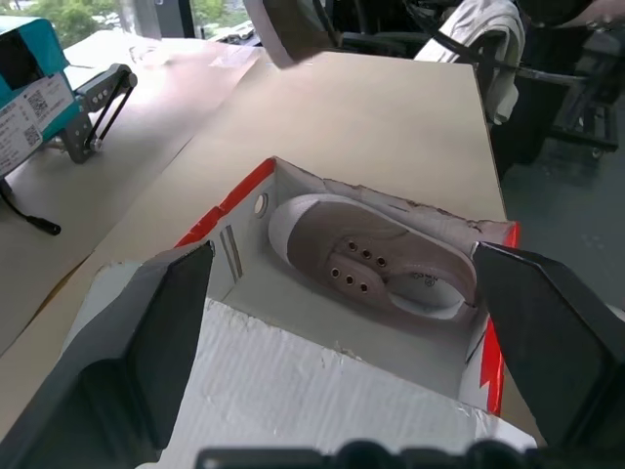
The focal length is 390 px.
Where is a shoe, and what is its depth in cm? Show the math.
Position in the image: (392, 268)
Edge pixels: (274, 211), (473, 307)
Apparent size = √((473 - 274)² + (307 - 211)²) = 221 px
Physical size ≈ 16.4 cm
Depth = focal length × physical size / apparent size = 390 × 16.4 / 221 = 28.9 cm
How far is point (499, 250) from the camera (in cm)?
9.4
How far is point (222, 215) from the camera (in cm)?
28.0
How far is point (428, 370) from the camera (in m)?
0.264
